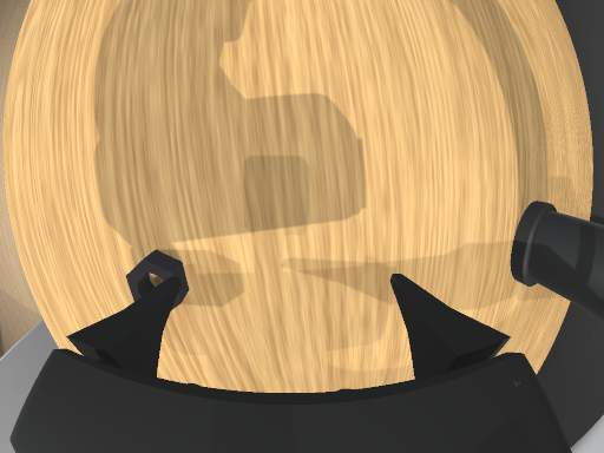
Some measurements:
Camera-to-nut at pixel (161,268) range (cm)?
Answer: 11.1
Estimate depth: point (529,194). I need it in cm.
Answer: 16.0
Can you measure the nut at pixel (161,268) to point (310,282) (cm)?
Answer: 8.7
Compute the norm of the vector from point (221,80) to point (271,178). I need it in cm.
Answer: 6.3
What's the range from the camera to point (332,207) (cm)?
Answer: 13.5
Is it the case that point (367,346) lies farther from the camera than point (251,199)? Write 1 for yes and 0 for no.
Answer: 1
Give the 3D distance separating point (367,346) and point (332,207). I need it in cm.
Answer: 11.1
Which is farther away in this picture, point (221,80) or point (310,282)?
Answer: point (310,282)
